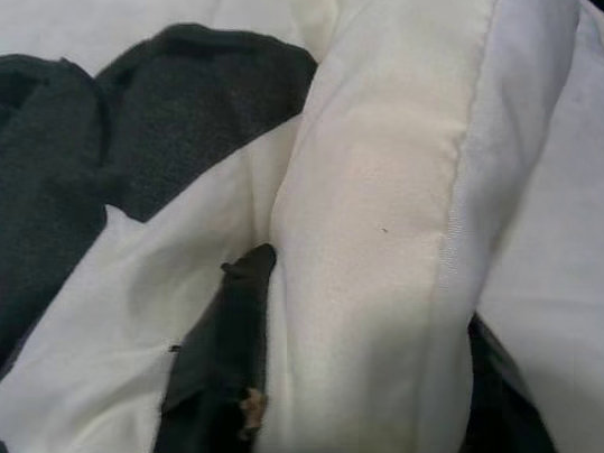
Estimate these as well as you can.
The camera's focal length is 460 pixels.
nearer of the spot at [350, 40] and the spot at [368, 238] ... The spot at [368, 238].
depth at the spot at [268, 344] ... 7.1 cm.
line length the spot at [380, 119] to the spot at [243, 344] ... 4.4 cm.
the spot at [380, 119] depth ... 8.0 cm.
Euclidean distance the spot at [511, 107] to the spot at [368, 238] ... 4.1 cm.
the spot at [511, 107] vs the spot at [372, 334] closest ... The spot at [372, 334].
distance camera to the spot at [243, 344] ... 7.0 cm.
